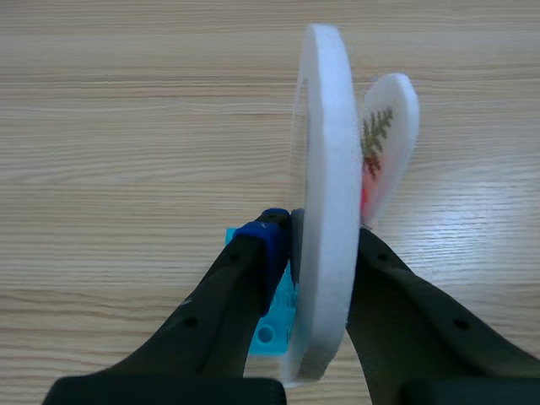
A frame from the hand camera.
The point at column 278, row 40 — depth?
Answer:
29.8 cm.
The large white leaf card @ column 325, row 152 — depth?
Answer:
8.3 cm.
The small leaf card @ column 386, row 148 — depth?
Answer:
14.9 cm.
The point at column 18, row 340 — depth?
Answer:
18.3 cm.
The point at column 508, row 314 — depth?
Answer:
18.7 cm.
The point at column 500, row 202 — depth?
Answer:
22.2 cm.
